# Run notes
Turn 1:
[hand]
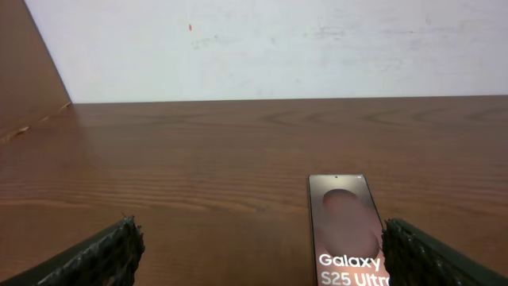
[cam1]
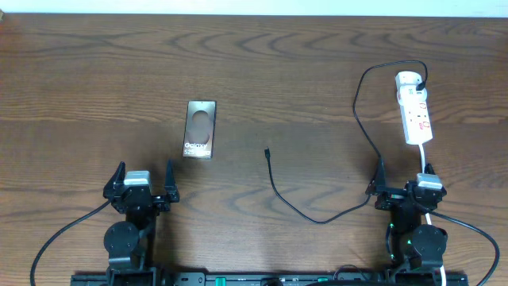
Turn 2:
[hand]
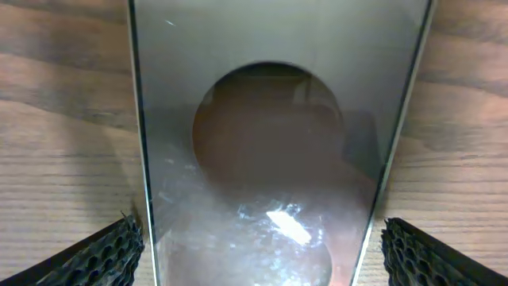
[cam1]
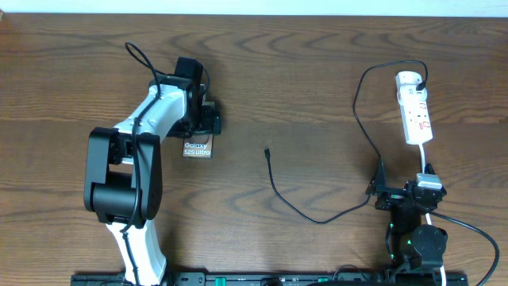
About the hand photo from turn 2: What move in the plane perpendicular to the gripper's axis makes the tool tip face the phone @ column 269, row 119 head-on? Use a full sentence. Lining the jaws up with the phone @ column 269, row 119 requires a translation of 0.5cm right and 4.3cm up.
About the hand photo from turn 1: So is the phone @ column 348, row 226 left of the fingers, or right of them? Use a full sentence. Measured against the claw, the phone @ column 348, row 226 lies right.
